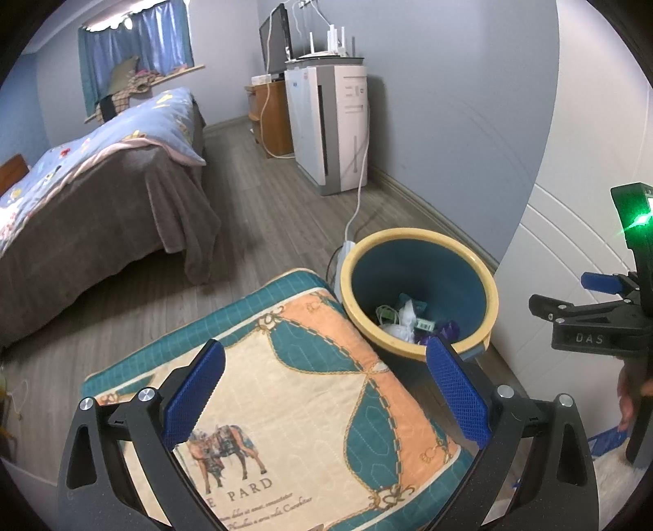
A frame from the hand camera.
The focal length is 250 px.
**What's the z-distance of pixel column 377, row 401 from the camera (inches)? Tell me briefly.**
That's 10.5 inches.

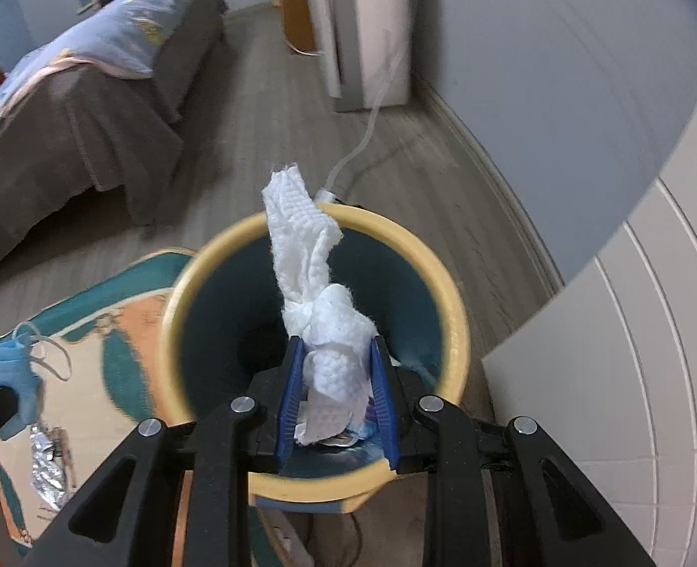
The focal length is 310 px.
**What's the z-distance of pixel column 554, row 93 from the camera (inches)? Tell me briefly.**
That's 12.3 inches.

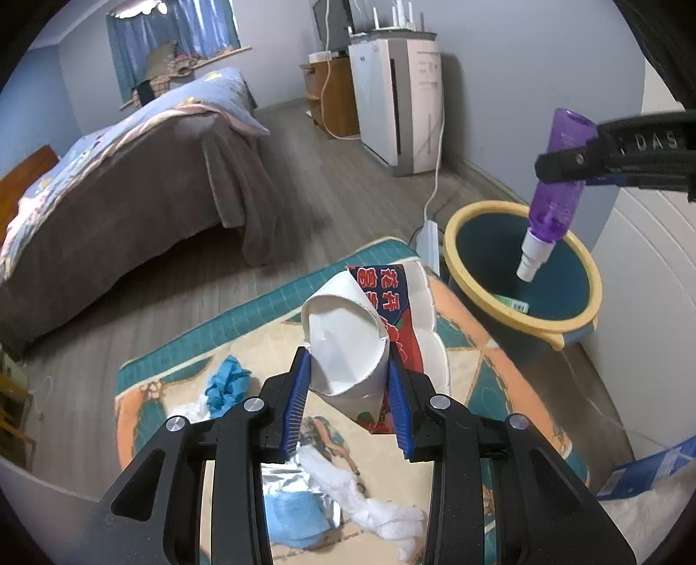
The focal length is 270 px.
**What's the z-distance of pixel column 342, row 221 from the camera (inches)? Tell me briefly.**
That's 33.0 inches.

